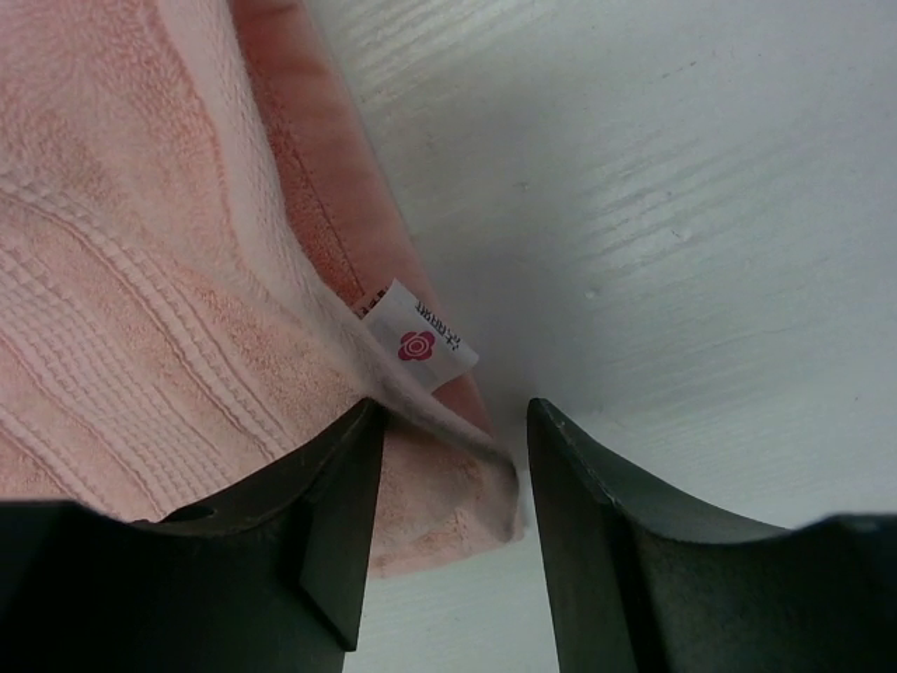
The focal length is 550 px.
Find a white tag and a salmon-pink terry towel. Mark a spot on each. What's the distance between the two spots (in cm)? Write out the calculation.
White tag: pixel (407, 328), depth ≈ 13.5 cm
Salmon-pink terry towel: pixel (185, 154), depth ≈ 12.1 cm
Gap in the image plane ≈ 6.1 cm
Depth gap = 13.5 - 12.1 = 1.4 cm
Straight-line distance = √(gap in the image plane² + depth gap²) = √(6.1² + 1.4²) = 6.3 cm
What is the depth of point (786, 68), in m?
0.115
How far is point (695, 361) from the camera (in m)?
0.145
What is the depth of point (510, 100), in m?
0.120
